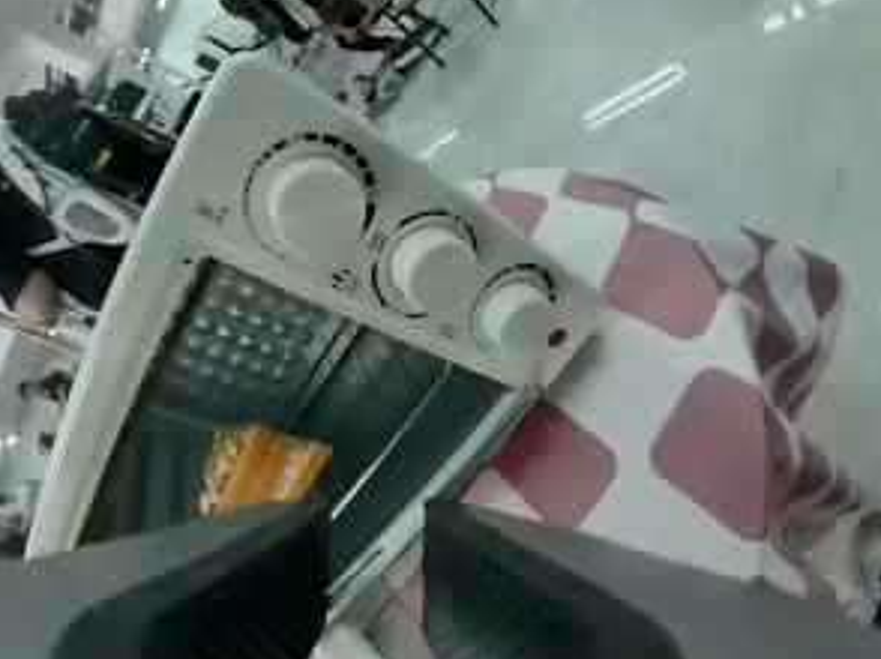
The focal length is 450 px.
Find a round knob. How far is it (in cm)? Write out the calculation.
Location: (430, 265)
Endpoints: (404, 236), (465, 298)
Apparent size = √((465 − 404)² + (298 − 236)²) = 87 px
True size ≈ 4.0 cm
Distance = focal length × true size ÷ apparent size = 450 × 4.0 ÷ 87 = 20.7 cm
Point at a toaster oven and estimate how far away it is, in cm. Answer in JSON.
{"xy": [310, 289], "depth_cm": 19.8}
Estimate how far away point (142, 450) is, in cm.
42.8
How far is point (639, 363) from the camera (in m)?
0.25
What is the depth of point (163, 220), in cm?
16.3
